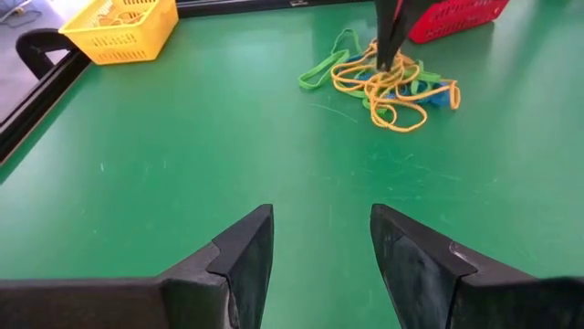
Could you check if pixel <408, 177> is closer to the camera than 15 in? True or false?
True.
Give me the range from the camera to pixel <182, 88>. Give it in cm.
36.5
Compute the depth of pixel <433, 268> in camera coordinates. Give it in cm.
6.6
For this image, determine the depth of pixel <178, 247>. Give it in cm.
22.9
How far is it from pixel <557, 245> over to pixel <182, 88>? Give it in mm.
390
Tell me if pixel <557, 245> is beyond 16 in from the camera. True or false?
False.
